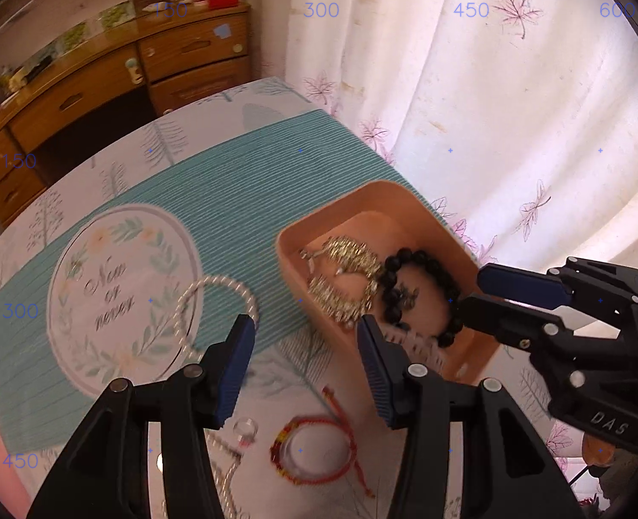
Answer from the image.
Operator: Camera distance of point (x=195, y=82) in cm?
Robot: 62.2 centimeters.
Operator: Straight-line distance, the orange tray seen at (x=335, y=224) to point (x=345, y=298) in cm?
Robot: 6.9 centimeters.
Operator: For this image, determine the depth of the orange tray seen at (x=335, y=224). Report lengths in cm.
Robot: 23.7 centimeters.
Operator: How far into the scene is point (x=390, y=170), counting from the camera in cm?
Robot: 29.1 centimeters.
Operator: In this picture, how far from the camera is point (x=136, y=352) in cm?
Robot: 17.4 centimeters.
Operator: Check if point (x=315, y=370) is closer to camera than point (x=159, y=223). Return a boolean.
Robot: True
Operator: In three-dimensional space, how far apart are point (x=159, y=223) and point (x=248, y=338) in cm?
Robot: 19.0 centimeters.
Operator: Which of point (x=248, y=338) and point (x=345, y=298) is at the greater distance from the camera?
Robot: Point (x=345, y=298).
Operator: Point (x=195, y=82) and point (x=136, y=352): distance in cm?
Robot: 81.5 centimeters.
